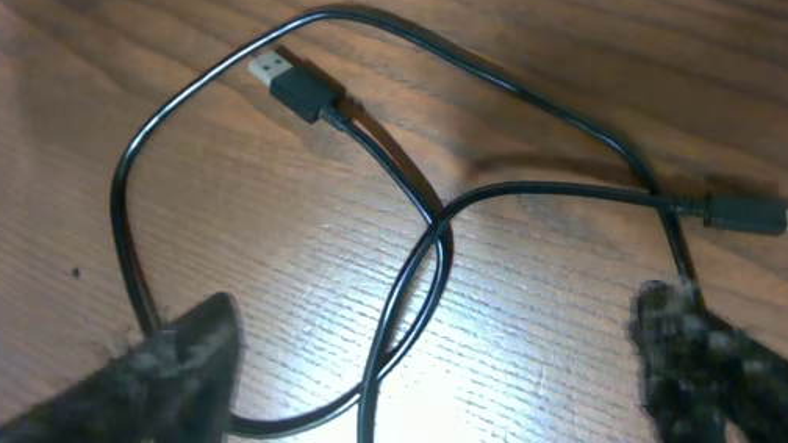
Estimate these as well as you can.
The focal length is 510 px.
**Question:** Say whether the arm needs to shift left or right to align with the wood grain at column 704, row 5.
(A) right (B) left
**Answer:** (A) right

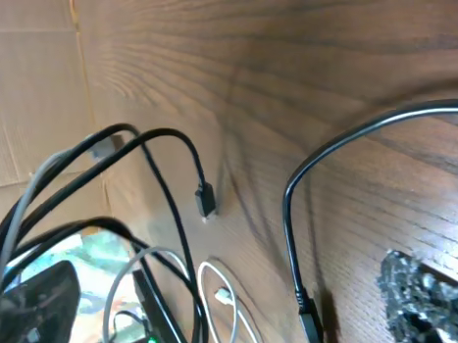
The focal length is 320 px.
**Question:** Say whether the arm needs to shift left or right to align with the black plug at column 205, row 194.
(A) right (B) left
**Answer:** (B) left

